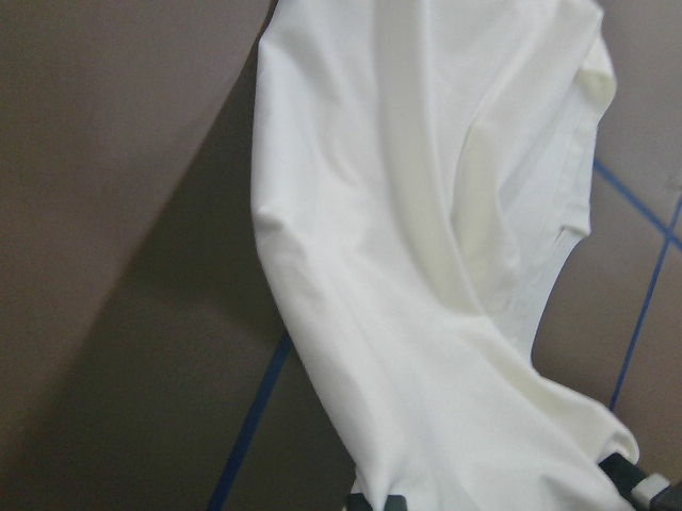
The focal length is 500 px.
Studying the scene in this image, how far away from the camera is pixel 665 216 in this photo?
557mm

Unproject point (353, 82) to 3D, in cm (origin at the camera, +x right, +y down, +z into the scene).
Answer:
(0.8, -11.6, 32.6)

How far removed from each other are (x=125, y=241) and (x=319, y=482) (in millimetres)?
213

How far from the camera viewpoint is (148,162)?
28.0cm

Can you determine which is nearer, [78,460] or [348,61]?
[78,460]

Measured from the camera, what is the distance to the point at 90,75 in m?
0.262

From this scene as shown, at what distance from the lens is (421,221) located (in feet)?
1.123

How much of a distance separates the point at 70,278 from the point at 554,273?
0.394 m

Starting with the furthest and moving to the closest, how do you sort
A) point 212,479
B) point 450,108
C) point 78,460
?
1. point 450,108
2. point 212,479
3. point 78,460

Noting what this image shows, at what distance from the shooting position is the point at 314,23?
12.22 inches

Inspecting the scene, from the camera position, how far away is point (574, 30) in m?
0.434

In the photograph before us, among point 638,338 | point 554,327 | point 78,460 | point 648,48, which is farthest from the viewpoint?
point 638,338

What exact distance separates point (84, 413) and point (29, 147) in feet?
0.476

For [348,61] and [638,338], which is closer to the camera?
[348,61]

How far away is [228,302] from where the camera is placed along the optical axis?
309 mm

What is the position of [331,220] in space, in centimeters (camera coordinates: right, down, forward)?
(-0.6, -2.3, 30.2)

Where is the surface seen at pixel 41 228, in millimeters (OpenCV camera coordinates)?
(-156, -16, 257)

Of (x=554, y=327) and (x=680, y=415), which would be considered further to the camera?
(x=680, y=415)

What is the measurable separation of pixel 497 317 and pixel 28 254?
0.340m

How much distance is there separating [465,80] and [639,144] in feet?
0.863

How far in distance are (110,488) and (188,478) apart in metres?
0.044

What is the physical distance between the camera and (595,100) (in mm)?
457

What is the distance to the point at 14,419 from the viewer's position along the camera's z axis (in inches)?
10.13
